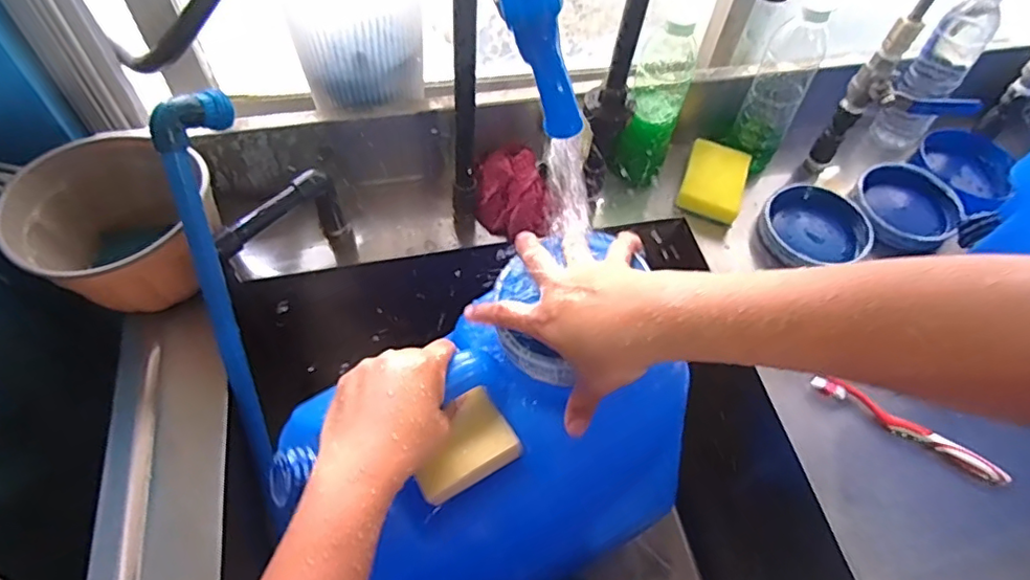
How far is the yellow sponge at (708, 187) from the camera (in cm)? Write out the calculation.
Edges: (725, 145), (703, 217)
Physical size ≈ 9.1 cm
Size in the image = √((725 − 703)² + (217 − 145)²) = 75 px
Focal length ≈ 590 px
Depth = focal length × physical size ÷ size in the image = 590 × 9.1 ÷ 75 = 71.6 cm
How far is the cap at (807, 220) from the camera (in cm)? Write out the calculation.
Edges: (755, 232), (874, 232)
Physical size ≈ 14.1 cm
Size in the image = 874 − 755 = 119 px
Depth = focal length × physical size ÷ size in the image = 590 × 14.1 ÷ 119 = 69.9 cm
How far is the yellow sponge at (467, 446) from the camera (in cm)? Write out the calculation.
Edges: (415, 480), (508, 423)
Physical size ≈ 7.9 cm
Size in the image = √((508 − 415)² + (480 − 423)²) = 109 px
Depth = focal length × physical size ÷ size in the image = 590 × 7.9 ÷ 109 = 42.8 cm
